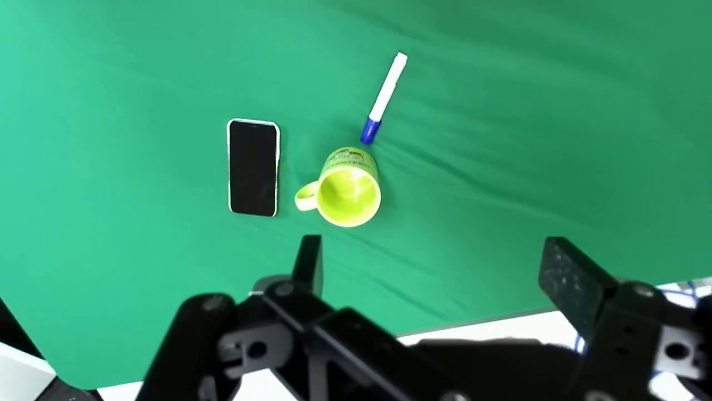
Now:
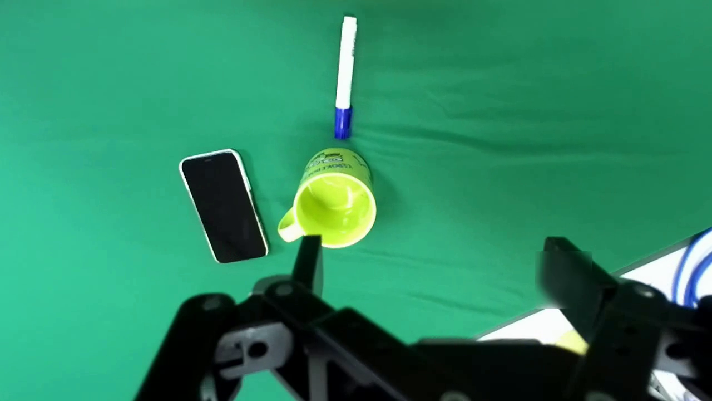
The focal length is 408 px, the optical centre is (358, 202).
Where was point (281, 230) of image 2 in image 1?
[297, 200]
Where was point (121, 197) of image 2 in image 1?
[170, 135]
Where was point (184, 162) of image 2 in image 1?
[233, 122]
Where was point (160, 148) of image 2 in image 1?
[217, 106]
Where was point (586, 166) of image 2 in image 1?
[541, 220]
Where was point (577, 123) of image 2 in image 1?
[544, 185]
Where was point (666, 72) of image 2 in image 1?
[618, 167]
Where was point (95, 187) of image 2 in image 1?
[151, 120]
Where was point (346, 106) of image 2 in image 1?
[377, 119]
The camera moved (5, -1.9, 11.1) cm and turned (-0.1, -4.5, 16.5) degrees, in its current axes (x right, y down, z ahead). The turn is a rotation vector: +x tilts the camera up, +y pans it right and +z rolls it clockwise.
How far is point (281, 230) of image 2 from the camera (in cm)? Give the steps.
Match in image 1: (297, 200)
Lens distortion: small
With the camera's turn undone = (297, 200) rotated by (0.1, 4.5, -16.5) degrees = (331, 212)
Disparity in x = 331 - 281 = 50 px
Pixels from centre = 331 - 358 = -27 px
Depth = (focal length * move right - pixels from centre * move ahead) / disparity = (408 * 5 - (-27) * 11.1) / 50 = (2040 - (-299.7)) / 50 = 2339.7 / 50 = 46.8 cm
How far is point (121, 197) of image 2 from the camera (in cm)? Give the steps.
Match in image 1: (170, 135)
Lens distortion: small
With the camera's turn undone = (170, 135) rotated by (0.1, 4.5, -16.5) degrees = (196, 186)
Disparity in x = 196 - 121 = 75 px
Pixels from centre = 196 - 358 = -162 px
Depth = (focal length * move right - pixels from centre * move ahead) / disparity = (408 * 5 - (-162) * 11.1) / 75 = (2040 - (-1798.2)) / 75 = 3838.2 / 75 = 51.2 cm
